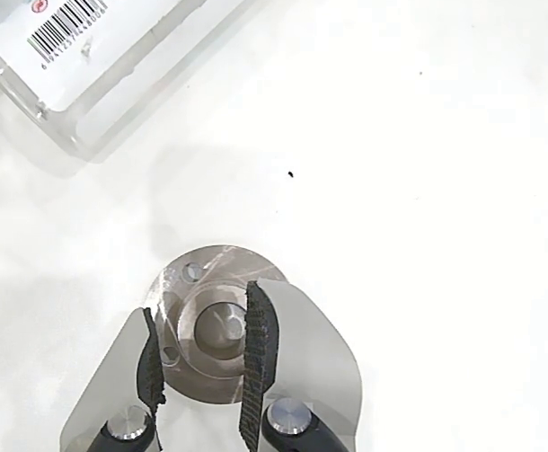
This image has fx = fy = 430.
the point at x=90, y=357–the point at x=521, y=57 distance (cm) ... 20
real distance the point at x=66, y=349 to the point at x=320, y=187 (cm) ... 11
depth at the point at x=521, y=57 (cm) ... 18
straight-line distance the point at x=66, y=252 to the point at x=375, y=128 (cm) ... 12
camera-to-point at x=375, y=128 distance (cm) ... 17
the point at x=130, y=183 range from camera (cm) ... 15
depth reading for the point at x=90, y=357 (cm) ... 14
